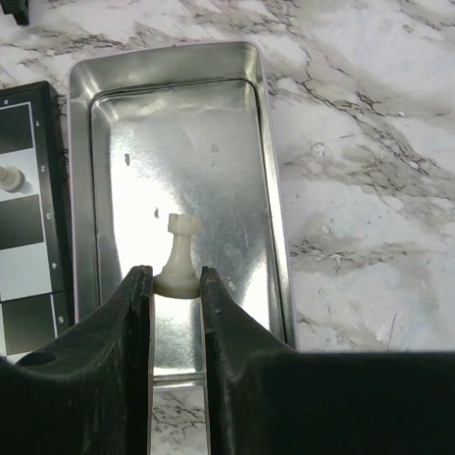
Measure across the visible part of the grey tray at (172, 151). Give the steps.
True span ≈ 13.5 cm
Opposite edges: (72, 205), (278, 192)
Apparent span = √((278 - 72)² + (205 - 192)²) = 206 px
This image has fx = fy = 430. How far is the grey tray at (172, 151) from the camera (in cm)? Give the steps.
Depth = focal length × true span / apparent span = 430 × 13.5 / 206 = 28.2 cm
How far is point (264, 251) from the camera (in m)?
0.270
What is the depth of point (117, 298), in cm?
10.6
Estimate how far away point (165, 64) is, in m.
0.267
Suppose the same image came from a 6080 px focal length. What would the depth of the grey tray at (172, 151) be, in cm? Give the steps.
Depth = focal length × true span / apparent span = 6080 × 13.5 / 206 = 398.4 cm
